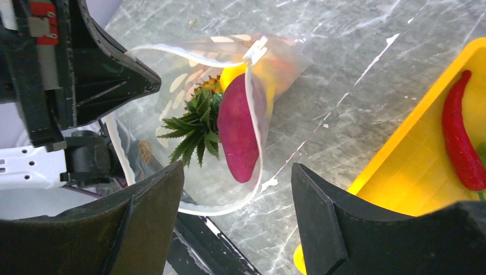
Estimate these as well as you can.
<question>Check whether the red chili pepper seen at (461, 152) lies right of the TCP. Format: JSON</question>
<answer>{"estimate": true}</answer>
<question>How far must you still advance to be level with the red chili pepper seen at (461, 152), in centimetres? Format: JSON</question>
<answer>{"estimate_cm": 10.7}</answer>
